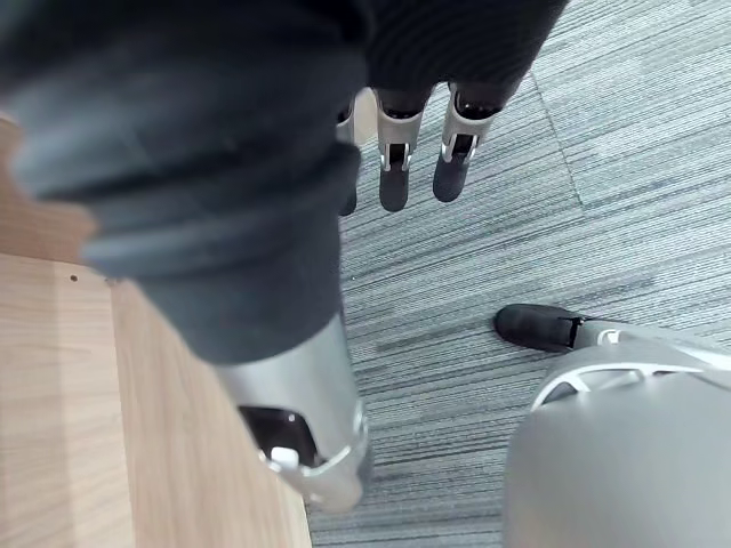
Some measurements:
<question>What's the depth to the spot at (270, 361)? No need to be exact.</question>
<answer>7 cm</answer>
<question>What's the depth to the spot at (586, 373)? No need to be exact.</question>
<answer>22 cm</answer>
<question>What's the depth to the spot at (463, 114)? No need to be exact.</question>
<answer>13 cm</answer>
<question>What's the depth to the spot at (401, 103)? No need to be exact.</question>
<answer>12 cm</answer>
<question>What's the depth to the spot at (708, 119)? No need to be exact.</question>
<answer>49 cm</answer>
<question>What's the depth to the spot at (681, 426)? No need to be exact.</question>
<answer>14 cm</answer>
